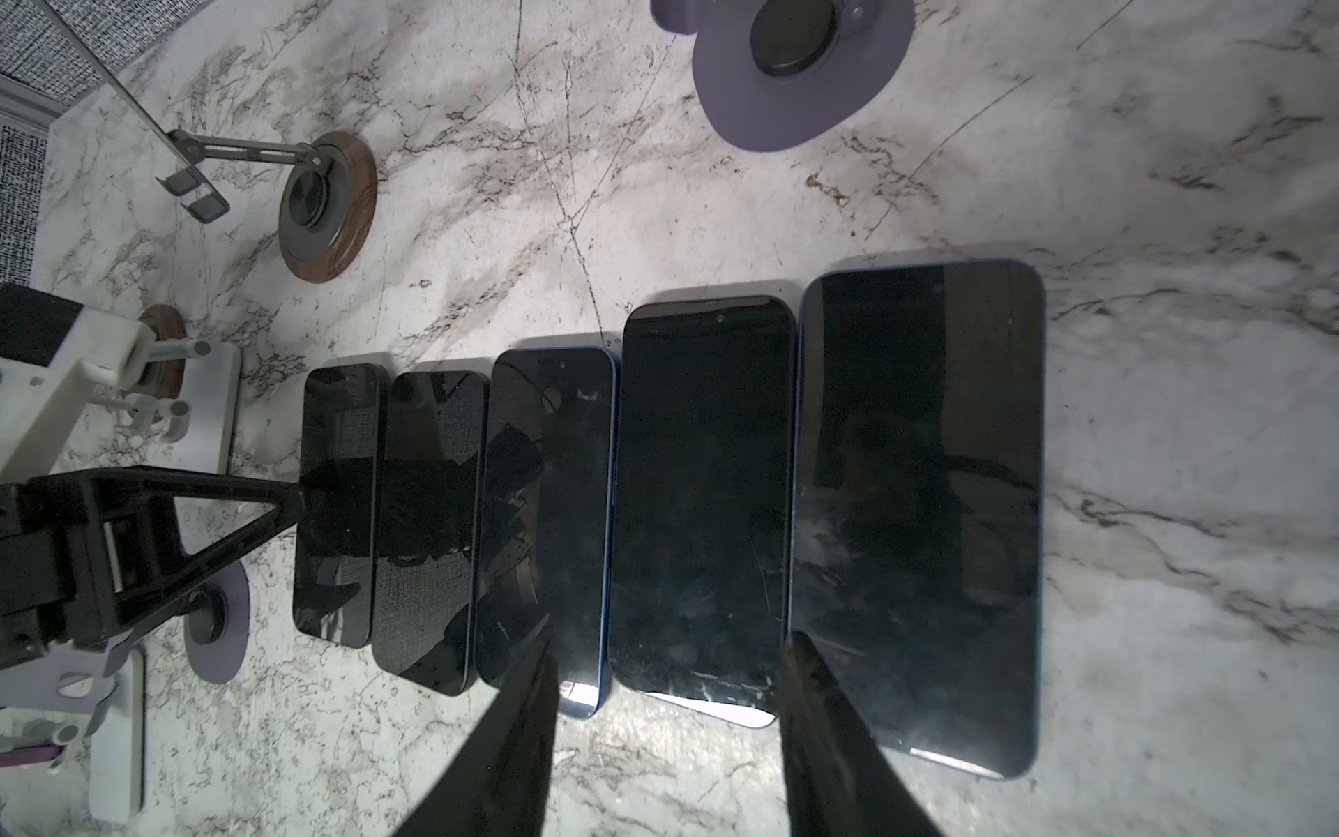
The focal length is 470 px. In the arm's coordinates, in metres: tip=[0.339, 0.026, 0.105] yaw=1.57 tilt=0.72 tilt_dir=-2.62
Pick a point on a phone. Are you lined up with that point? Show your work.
Phone: pixel (918, 460)
Going straight down, the gripper lands at: (738, 581)
Offset right in the picture ≈ 0.060 m
Offset up in the picture ≈ 0.040 m
Picture right, in the arm's axes = (cos(yaw), sin(yaw)) = (cos(1.57), sin(1.57)) = (0.001, 1.000)
Picture up, in the arm's axes = (-sin(yaw), cos(yaw)) = (-1.000, 0.001)
Move = offset right × picture right + offset up × picture up = 0.060 × (0.001, 1.000) + 0.040 × (-1.000, 0.001) = (-0.040, 0.060) m
Target = tip + move = (0.339, 0.026) + (-0.040, 0.060) = (0.299, 0.086) m
Distance to move = √((-0.040)² + 0.060²) = 0.072 m
Lined up (within 0.02 m)? 0.072 ≥ 0.02, so no
